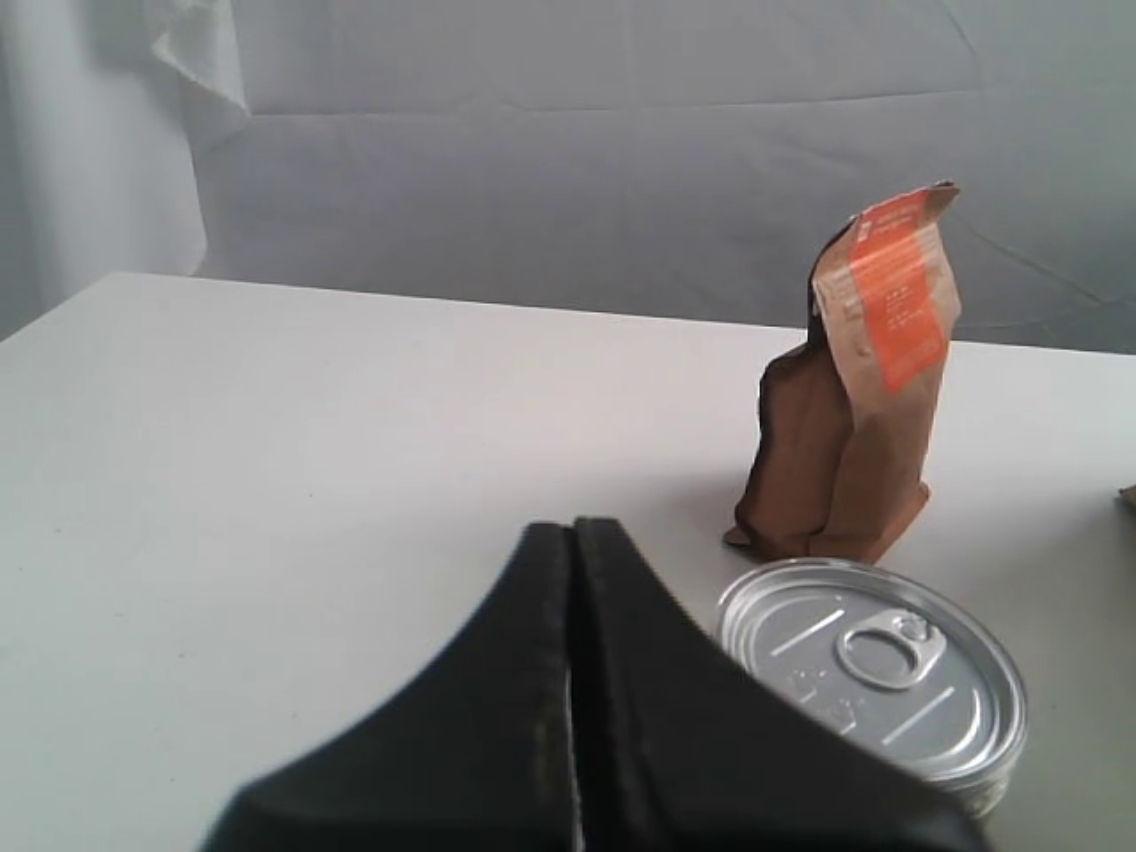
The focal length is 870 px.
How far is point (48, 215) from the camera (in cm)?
80.6
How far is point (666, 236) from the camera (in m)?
0.884
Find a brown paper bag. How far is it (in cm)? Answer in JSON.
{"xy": [845, 409], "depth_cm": 36.6}
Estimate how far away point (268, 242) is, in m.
0.936
